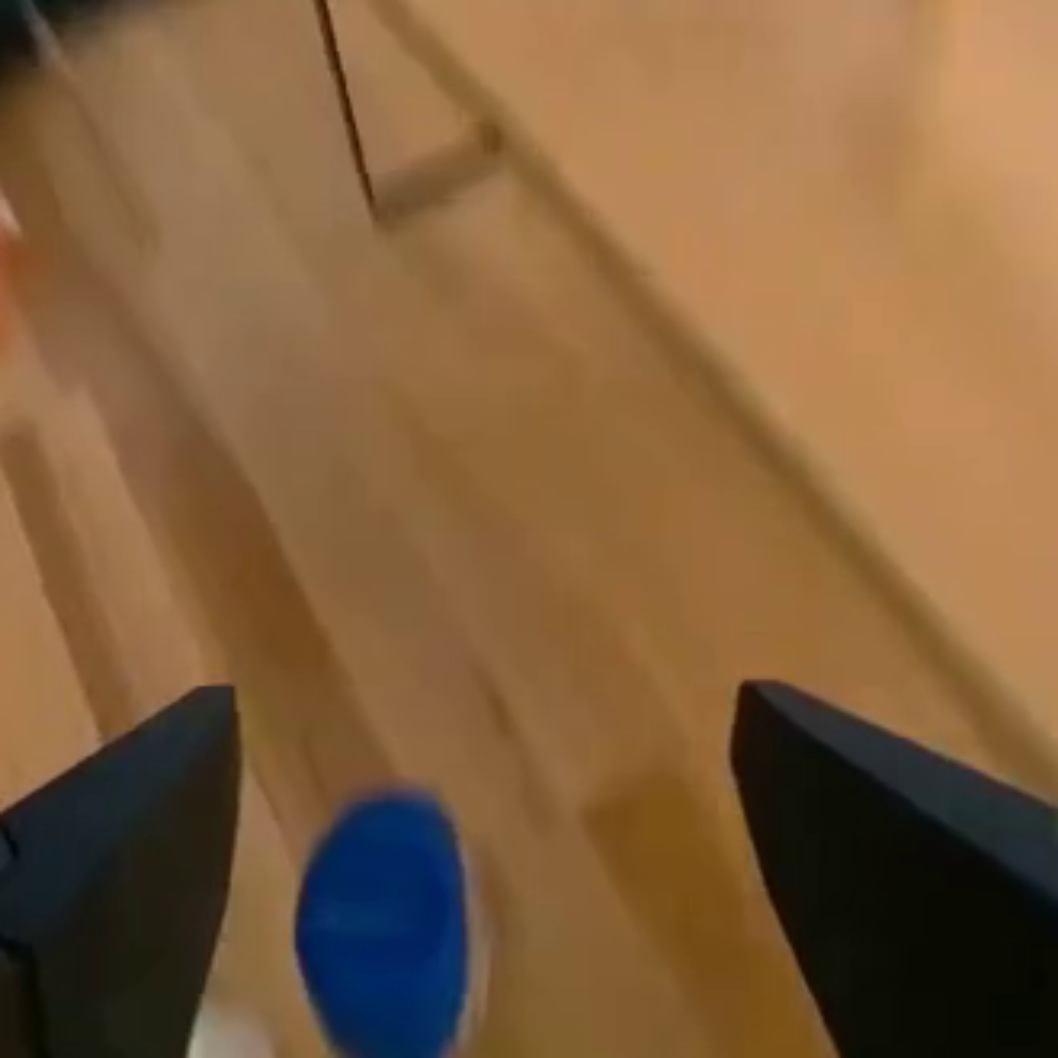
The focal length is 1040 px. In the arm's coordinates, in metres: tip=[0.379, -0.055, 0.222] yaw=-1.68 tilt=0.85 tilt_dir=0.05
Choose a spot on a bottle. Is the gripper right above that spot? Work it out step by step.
Bottle: pixel (386, 928)
Where the gripper would land: (579, 959)
Gap right in the image ≈ -0.041 m
Gap up in the image ≈ -0.001 m
Image right, in the arm's axes = (cos(yaw), sin(yaw)) = (cos(-1.68), sin(-1.68)) = (-0.109, -0.994)
Image up, in the arm's axes = (-sin(yaw), cos(yaw)) = (0.994, -0.109)
Move = gap right × image right + gap up × image up = -0.041 × (-0.109, -0.994) + (-0.001) × (0.994, -0.109) = (0.003, 0.041) m
Target = tip + move = (0.379, -0.055) + (0.003, 0.041) = (0.382, -0.014) m
Distance to move = √(0.003² + 0.041²) = 0.041 m
Lined up (within 0.02 m)? 0.041 ≥ 0.02, so no
